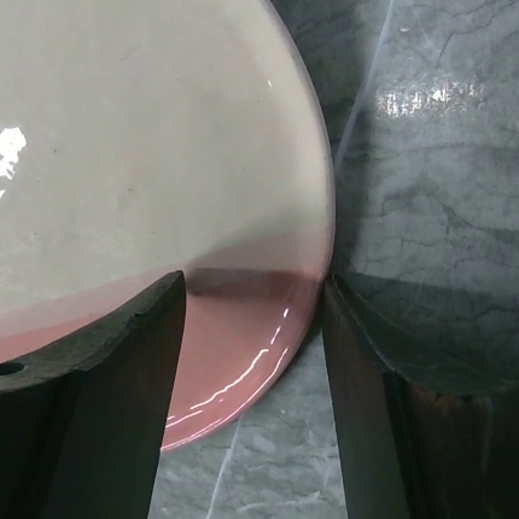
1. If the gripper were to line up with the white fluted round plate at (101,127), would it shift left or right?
Left
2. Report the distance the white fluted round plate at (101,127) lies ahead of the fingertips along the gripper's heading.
2.9 cm
